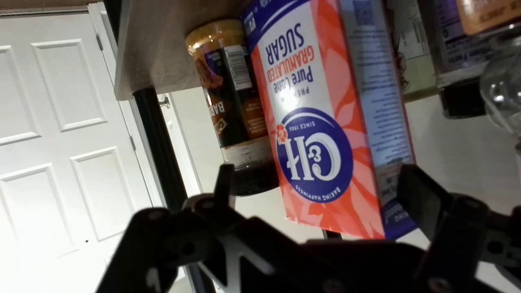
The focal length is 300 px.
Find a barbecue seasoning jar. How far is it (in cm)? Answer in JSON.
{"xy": [234, 109], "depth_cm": 23.7}
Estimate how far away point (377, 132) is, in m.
0.160
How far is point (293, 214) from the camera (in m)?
0.218
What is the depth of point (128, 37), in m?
0.214
